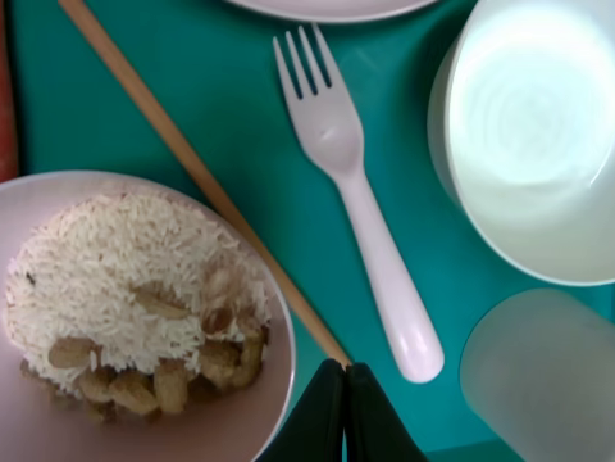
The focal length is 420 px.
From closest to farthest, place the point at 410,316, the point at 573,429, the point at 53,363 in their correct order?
the point at 573,429 < the point at 53,363 < the point at 410,316

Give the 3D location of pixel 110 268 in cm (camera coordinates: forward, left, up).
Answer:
(15.7, 7.1, -1.4)

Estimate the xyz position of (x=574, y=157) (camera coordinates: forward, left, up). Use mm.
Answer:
(180, -123, 34)

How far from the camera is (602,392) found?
0.136 metres

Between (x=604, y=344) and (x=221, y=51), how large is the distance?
18.9cm

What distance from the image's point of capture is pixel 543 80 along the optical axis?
172mm

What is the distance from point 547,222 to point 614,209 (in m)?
0.027

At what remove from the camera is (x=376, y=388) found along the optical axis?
0.077m

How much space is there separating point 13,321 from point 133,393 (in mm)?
53

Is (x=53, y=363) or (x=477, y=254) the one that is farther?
(x=477, y=254)

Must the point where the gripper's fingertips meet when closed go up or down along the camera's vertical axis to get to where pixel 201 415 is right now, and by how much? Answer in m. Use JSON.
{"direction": "down", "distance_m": 0.040}

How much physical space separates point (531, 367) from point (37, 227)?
0.640 feet

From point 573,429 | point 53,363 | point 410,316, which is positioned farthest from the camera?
point 410,316

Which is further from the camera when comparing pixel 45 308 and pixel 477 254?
pixel 477 254

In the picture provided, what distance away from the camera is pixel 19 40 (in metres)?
0.160

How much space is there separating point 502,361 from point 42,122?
208 mm

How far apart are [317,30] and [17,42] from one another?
10.9cm

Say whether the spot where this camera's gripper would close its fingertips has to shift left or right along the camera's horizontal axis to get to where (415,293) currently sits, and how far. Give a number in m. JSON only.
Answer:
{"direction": "right", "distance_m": 0.041}

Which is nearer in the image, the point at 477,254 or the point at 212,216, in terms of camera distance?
the point at 212,216

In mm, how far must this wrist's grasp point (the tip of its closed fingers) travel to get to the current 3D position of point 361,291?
95

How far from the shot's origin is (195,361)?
159mm

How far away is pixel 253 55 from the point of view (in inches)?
6.53

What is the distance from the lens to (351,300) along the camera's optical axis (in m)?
0.189

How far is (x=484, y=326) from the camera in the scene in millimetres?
192

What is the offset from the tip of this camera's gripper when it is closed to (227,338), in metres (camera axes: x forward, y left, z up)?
(0.064, 0.038, -0.006)

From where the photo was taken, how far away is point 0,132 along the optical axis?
147 millimetres

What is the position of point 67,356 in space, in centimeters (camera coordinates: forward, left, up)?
(15.7, 8.6, -4.5)
